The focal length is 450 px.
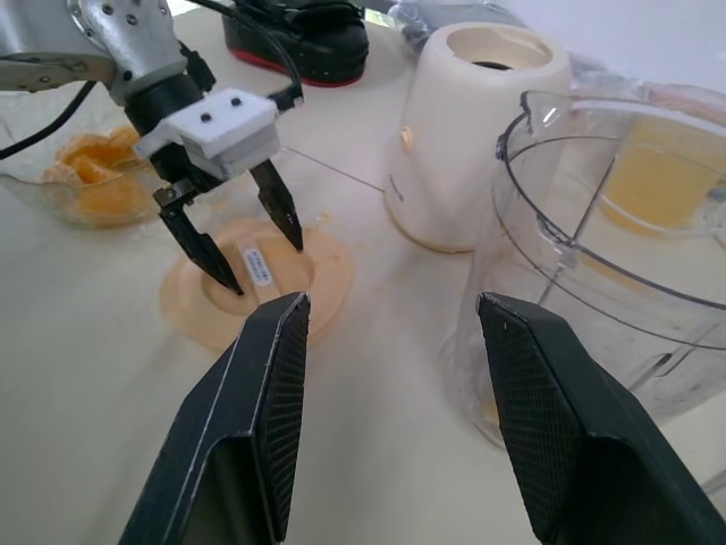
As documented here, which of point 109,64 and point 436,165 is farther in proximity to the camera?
point 436,165

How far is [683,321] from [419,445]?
0.176 m

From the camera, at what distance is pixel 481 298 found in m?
0.101

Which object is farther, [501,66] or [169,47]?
[501,66]

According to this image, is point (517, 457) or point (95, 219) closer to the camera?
point (517, 457)

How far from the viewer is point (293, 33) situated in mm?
566

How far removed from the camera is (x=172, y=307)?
31.0 centimetres

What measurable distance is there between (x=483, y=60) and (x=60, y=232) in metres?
0.378

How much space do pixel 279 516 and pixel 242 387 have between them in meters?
0.021

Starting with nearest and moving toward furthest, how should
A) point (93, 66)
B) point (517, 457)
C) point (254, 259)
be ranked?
point (517, 457) → point (93, 66) → point (254, 259)

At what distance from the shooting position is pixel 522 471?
0.250 ft

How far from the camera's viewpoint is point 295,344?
0.273ft

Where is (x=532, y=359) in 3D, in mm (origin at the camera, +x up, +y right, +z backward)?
(-14, 28, -72)

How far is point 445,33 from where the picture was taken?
349 mm

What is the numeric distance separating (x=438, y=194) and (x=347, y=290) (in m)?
0.105

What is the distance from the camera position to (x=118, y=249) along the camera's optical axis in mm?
364

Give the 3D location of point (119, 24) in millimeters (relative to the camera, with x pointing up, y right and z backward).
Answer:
(129, -124, -230)

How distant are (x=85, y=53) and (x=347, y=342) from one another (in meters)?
0.227

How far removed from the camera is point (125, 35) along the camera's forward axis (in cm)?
23.2

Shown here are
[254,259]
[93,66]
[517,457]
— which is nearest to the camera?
[517,457]

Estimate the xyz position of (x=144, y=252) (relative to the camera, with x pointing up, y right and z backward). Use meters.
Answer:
(0.016, -0.175, -0.364)

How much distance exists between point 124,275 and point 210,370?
321 mm

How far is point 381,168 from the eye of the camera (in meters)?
0.473
